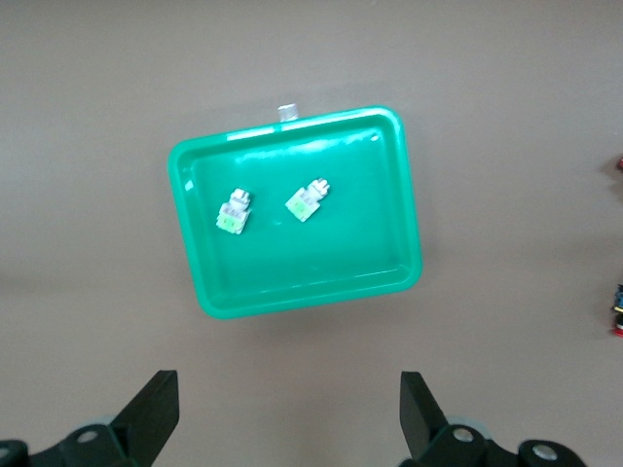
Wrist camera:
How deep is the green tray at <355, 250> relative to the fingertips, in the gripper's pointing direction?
Approx. 0.408 m.
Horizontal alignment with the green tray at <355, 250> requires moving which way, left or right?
Right.
